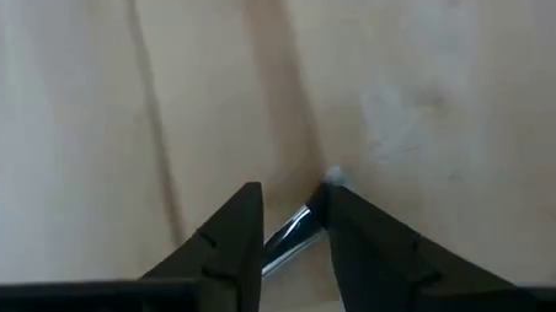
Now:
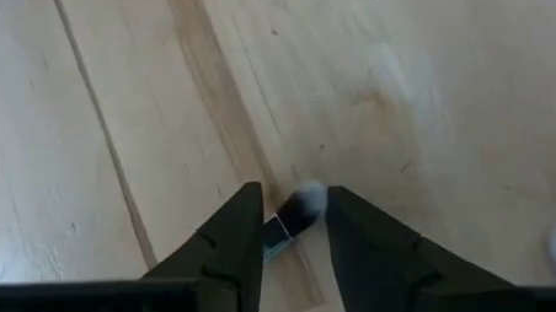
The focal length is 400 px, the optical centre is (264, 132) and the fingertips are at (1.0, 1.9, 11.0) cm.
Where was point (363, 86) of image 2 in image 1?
[427, 90]
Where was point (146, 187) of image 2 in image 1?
[187, 157]
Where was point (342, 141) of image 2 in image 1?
[398, 140]
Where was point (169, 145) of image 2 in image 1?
[218, 120]
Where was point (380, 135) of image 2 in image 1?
[435, 139]
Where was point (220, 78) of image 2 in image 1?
[285, 61]
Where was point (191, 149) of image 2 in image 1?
[243, 127]
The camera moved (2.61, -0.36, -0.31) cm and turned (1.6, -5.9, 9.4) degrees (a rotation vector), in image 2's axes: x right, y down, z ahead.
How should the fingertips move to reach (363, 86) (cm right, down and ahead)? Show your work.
Same point in image 1: (427, 90)
Lens distortion: small
Without the rotation = (427, 90) rotated by (-1.6, 5.9, -9.4) degrees = (468, 69)
Shift in x = 468 − 363 = 105 px
Pixels from centre = 468 − 264 = 204 px
Depth = (focal length × move right − pixels from centre × move ahead) / shift = (400 × 2.61 − 204 × (-0.31)) / 105 = (1044 − (-63.24)) / 105 = 1107.24 / 105 = 10.5 cm
Right of the camera = (x − centre x) × depth / focal length = (363 − 264) × 10.5 / 400 = 2.6 cm
Down from the camera = (y − centre y) × depth / focal length = (86 − 132) × 10.5 / 400 = -1.2 cm
From the fingertips = (right, down, depth) − fingertips = (2.6, -1.2, 10.5) − (1.0, 1.9, 11.0) = (1.6, -3.1, -0.5) cm
Would the fingertips close on that exact spot? no
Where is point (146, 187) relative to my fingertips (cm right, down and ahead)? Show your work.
Same point in image 1: (187, 157)
Lens distortion: small
Without the rotation = (187, 157) rotated by (-1.6, 5.9, -9.4) degrees = (235, 177)
Shift in x = 235 − 146 = 89 px
Pixels from centre = 235 − 264 = -29 px
Depth = (focal length × move right − pixels from centre × move ahead) / shift = (400 × 2.61 − (-29) × (-0.31)) / 89 = (1044 − 8.99) / 89 = 1035.01 / 89 = 11.6 cm
Right of the camera = (x − centre x) × depth / focal length = (146 − 264) × 11.6 / 400 = -3.4 cm
Down from the camera = (y − centre y) × depth / focal length = (187 − 132) × 11.6 / 400 = 1.6 cm
From the fingertips = (right, down, depth) − fingertips = (-3.4, 1.6, 11.6) − (1.0, 1.9, 11.0) = (-4.4, -0.3, 0.6) cm
Would the fingertips close on that exact spot? maybe
